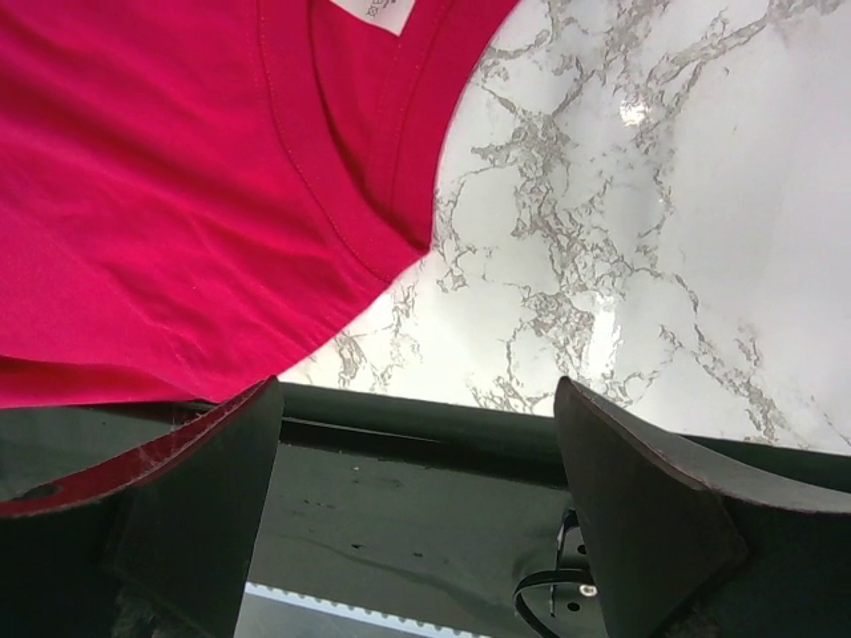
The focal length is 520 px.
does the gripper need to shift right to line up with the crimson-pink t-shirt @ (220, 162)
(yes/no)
No
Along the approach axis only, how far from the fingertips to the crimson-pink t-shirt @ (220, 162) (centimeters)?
Approx. 10.9 centimeters
